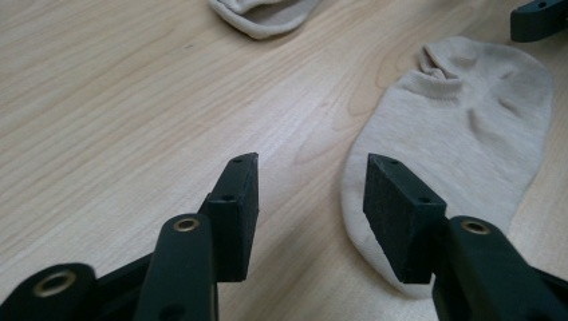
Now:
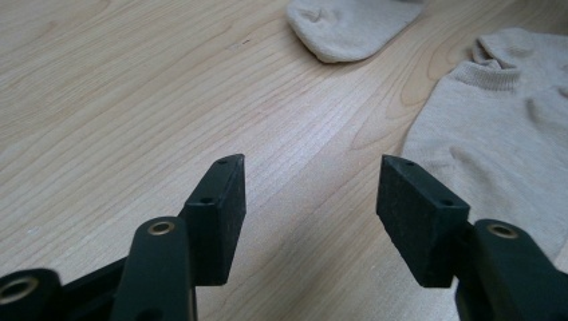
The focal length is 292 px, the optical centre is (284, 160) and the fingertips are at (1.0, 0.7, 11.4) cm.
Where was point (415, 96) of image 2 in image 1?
[363, 106]
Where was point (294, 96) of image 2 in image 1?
[237, 107]
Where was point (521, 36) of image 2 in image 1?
[465, 45]
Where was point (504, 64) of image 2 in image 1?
[448, 74]
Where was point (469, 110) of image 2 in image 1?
[414, 120]
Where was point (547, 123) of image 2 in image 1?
[487, 134]
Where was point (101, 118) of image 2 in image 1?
[19, 133]
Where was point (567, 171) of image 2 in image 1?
[503, 182]
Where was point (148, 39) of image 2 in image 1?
[79, 42]
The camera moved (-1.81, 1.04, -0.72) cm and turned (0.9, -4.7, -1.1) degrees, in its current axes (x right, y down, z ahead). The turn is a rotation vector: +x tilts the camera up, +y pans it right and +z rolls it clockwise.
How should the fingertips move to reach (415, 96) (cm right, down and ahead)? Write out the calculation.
Match in image 1: (363, 106)
Lens distortion: small
Without the rotation = (363, 106) rotated by (-0.9, 4.7, 1.1) degrees = (390, 111)
Shift in x = 390 - 415 = -25 px
Pixels from centre = 390 - 284 = 106 px
Depth = (focal length * move right - pixels from centre * move ahead) / shift = (292 * (-1.81) - 106 * (-0.72)) / (-25) = (-528.52 - (-76.32)) / (-25) = -452.2 / (-25) = 18.1 cm
Right of the camera = (x - centre x) * depth / focal length = (415 - 284) * 18.1 / 292 = 8.1 cm
Down from the camera = (y - centre y) * depth / focal length = (96 - 160) * 18.1 / 292 = -4.0 cm
Offset = (right, down, depth) - fingertips = (8.1, -4.0, 18.1) - (1.0, 0.7, 11.4) = (7.1, -4.7, 6.7) cm
Between the fingers? no
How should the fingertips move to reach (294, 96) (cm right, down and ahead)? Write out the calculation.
Match in image 1: (237, 107)
Lens distortion: small
Without the rotation = (237, 107) rotated by (-0.9, 4.7, 1.1) degrees = (262, 112)
Shift in x = 262 - 294 = -32 px
Pixels from centre = 262 - 284 = -22 px
Depth = (focal length * move right - pixels from centre * move ahead) / shift = (292 * (-1.81) - (-22) * (-0.72)) / (-32) = (-528.52 - 15.84) / (-32) = -544.36 / (-32) = 17.0 cm
Right of the camera = (x - centre x) * depth / focal length = (294 - 284) * 17.0 / 292 = 0.6 cm
Down from the camera = (y - centre y) * depth / focal length = (96 - 160) * 17.0 / 292 = -3.7 cm
Offset = (right, down, depth) - fingertips = (0.6, -3.7, 17.0) - (1.0, 0.7, 11.4) = (-0.4, -4.4, 5.6) cm
Between the fingers? no
